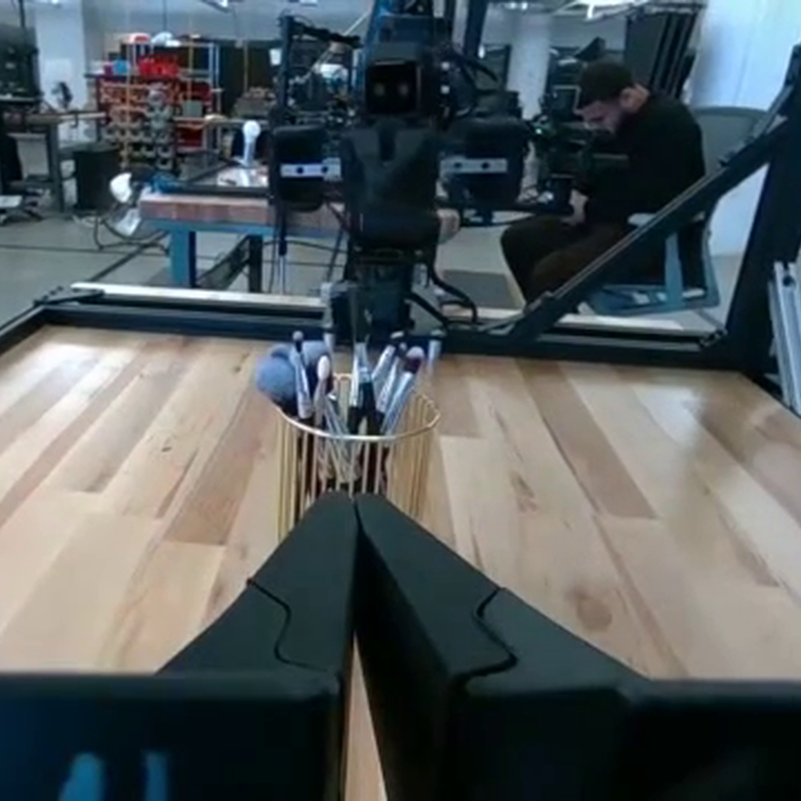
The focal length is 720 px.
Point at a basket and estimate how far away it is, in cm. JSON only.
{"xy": [332, 463], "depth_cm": 32.4}
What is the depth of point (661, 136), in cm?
220.7
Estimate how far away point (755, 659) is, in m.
0.336
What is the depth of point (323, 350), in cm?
31.7
